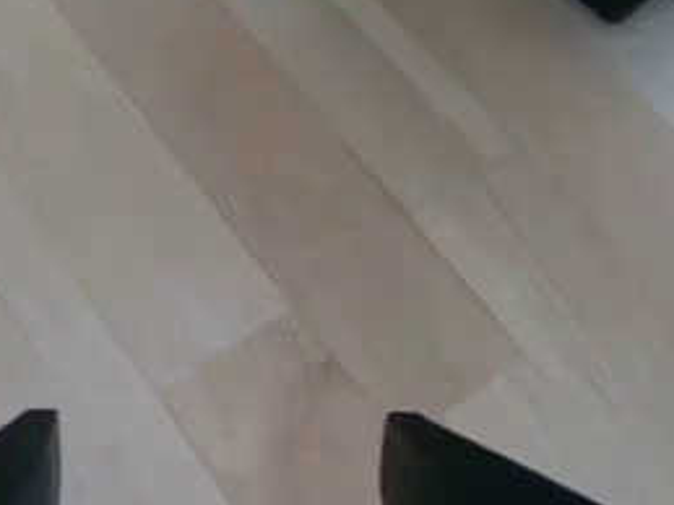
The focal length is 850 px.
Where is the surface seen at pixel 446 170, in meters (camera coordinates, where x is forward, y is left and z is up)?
(0.277, -0.032, 0.025)

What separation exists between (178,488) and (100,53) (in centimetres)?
14.2

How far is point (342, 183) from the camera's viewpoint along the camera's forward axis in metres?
0.267

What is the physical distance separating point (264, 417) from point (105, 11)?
0.146m

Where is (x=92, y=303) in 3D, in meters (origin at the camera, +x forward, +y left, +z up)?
(0.231, 0.069, -0.014)

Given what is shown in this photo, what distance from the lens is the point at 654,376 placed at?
26.0cm

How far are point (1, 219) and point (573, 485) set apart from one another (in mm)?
175

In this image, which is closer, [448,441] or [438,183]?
[448,441]

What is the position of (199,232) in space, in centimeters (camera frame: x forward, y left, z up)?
(24.9, 4.1, 0.6)

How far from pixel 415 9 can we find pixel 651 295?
0.120 metres

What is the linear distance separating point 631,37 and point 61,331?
0.216 m

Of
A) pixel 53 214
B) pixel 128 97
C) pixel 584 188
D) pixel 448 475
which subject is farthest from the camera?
pixel 584 188

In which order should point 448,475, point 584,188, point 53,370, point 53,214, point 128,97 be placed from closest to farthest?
point 448,475 → point 53,370 → point 53,214 → point 128,97 → point 584,188

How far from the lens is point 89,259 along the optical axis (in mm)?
237

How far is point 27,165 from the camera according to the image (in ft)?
0.806

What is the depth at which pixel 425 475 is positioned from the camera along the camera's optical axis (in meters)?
0.095

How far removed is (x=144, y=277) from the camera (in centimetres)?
23.8

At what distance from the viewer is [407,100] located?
0.286 m

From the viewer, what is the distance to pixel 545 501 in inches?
3.33

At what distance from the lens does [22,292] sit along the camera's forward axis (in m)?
0.228

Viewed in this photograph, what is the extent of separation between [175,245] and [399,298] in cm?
6.6

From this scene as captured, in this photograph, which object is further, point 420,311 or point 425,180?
point 425,180

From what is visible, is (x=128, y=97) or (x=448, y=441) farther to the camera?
(x=128, y=97)
